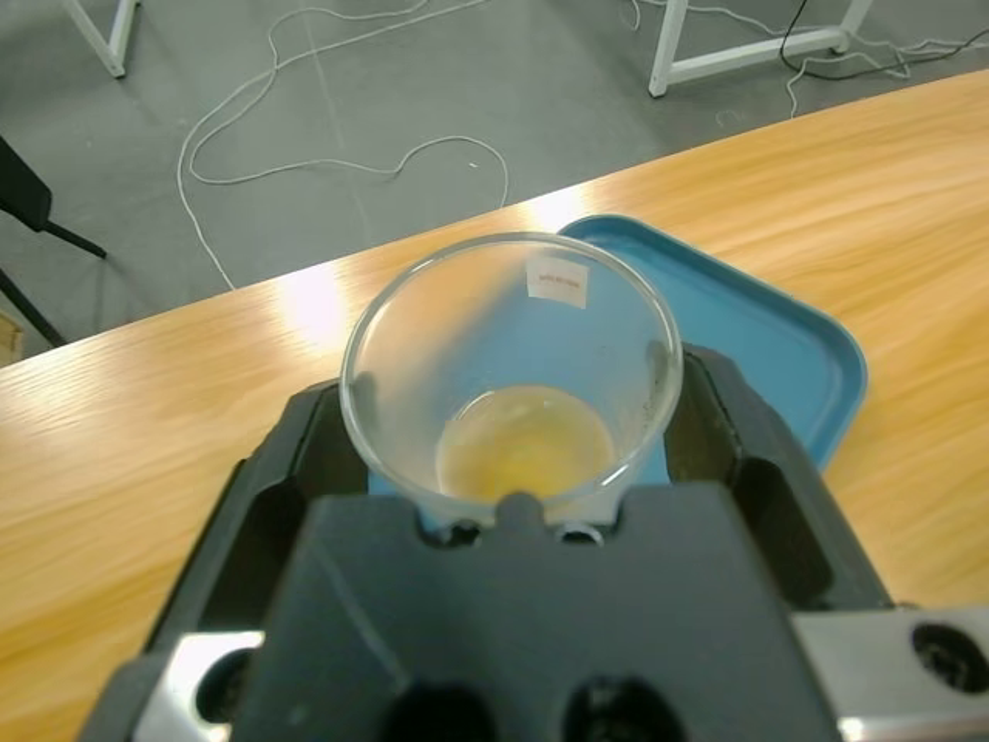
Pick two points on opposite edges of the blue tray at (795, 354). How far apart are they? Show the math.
Actual span: about 14.5 cm
Edges: (636, 221), (853, 416)
Apparent span = sqrt((853 - 636)^2 + (416 - 221)^2) = 292 px
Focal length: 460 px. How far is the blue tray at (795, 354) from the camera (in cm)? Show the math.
Depth = focal length * actual span / apparent span = 460 * 14.5 / 292 = 22.8 cm
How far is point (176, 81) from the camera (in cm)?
163.2
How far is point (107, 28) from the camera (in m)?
1.75
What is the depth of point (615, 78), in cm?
147.6
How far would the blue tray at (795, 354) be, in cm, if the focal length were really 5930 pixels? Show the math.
Depth = focal length * actual span / apparent span = 5930 * 14.5 / 292 = 294.5 cm
